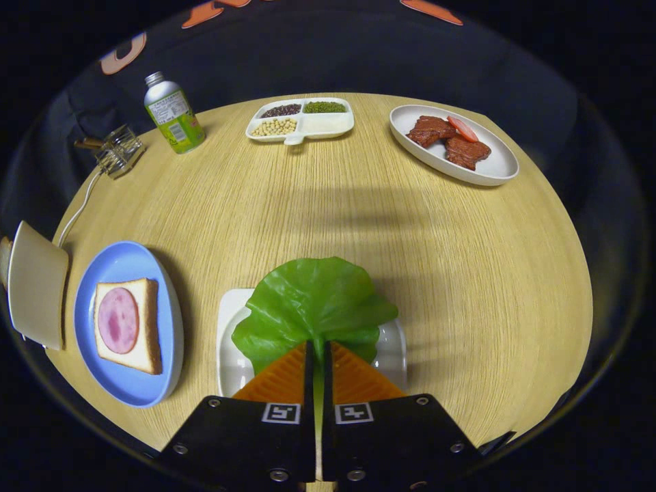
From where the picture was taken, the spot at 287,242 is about 0.207 meters away.
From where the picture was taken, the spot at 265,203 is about 0.230 meters away.
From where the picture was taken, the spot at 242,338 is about 0.138 meters away.
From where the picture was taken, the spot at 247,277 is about 0.191 meters away.
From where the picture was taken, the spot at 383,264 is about 0.191 meters away.
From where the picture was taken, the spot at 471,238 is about 0.200 meters away.
